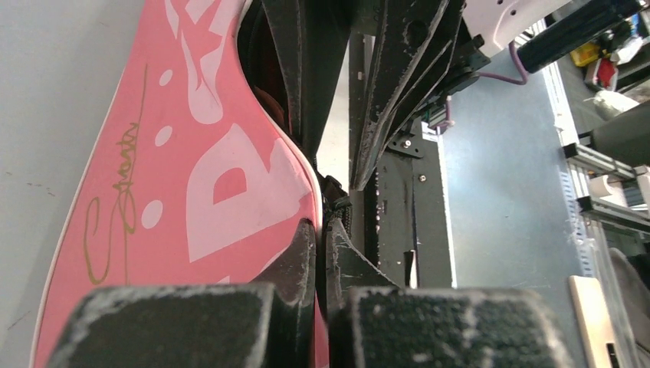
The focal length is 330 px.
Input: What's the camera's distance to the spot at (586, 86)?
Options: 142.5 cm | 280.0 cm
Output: 280.0 cm
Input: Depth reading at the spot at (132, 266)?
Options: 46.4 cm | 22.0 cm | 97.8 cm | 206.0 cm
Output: 22.0 cm
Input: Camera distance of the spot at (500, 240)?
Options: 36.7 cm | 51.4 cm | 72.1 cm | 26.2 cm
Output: 51.4 cm
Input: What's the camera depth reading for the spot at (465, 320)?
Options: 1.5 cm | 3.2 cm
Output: 3.2 cm
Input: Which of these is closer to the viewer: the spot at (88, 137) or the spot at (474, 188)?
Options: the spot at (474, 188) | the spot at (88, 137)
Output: the spot at (88, 137)
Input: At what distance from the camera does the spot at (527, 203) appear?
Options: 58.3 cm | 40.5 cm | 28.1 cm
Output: 58.3 cm
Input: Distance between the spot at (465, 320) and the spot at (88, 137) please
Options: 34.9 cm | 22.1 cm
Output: 34.9 cm
